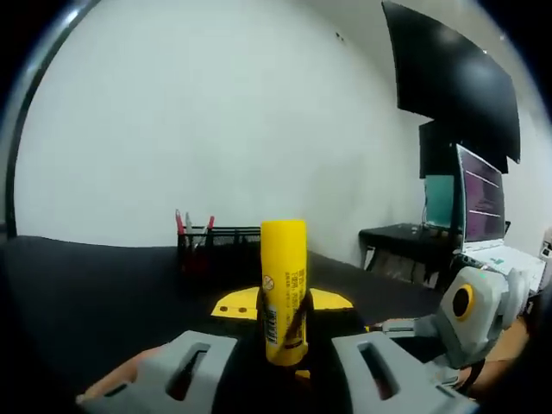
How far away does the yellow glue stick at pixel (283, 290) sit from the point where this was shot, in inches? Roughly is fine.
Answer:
Roughly 4 inches from the viewpoint.
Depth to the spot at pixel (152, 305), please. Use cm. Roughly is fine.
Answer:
21 centimetres, roughly.
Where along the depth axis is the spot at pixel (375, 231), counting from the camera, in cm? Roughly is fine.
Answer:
114 centimetres, roughly.
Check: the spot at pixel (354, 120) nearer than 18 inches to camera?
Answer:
no
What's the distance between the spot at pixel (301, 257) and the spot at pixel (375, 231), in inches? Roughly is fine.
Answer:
My estimate is 49 inches.
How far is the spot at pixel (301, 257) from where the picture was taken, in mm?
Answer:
Looks like 106 millimetres.
